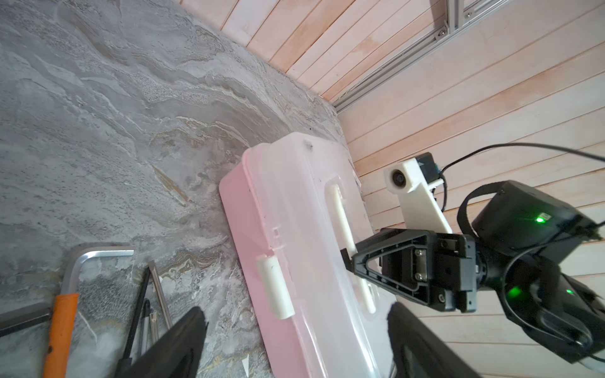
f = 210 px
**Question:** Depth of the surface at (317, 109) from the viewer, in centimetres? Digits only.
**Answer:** 62.8

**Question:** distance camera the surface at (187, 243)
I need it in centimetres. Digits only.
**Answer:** 23.1

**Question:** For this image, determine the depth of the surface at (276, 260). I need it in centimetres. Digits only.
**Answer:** 22.0

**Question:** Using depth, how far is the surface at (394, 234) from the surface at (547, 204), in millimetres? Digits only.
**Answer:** 129

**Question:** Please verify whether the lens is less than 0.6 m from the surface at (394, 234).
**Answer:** yes

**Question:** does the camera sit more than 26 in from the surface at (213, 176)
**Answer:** no

